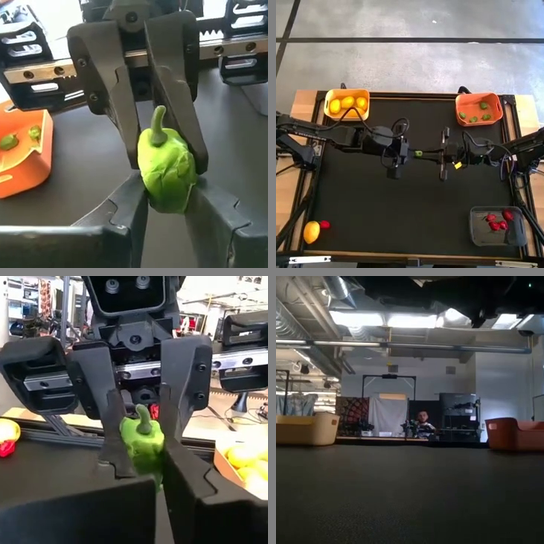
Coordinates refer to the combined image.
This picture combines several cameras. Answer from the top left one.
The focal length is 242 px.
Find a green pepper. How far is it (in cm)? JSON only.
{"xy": [165, 165], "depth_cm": 8.3}
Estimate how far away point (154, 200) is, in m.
0.09
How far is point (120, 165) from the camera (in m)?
0.41
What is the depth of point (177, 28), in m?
0.12
